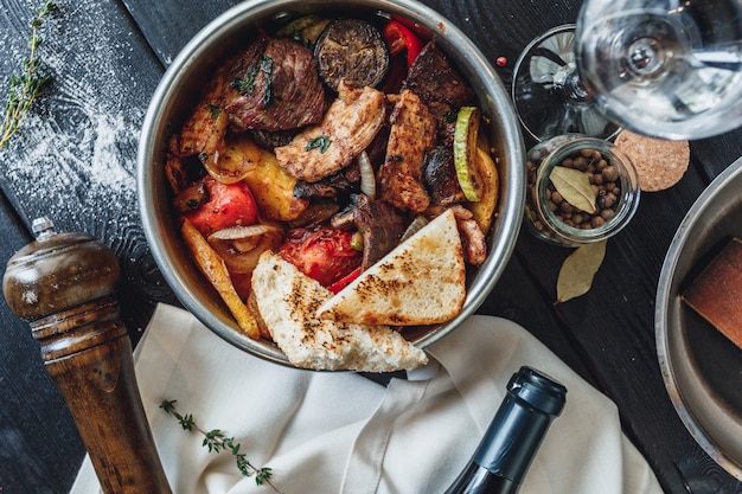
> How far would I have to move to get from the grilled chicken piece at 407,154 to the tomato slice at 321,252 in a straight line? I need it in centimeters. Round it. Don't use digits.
seven centimetres
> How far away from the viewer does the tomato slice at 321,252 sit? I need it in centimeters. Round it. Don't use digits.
sixty-four centimetres
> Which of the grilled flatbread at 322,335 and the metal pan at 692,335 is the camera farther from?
the metal pan
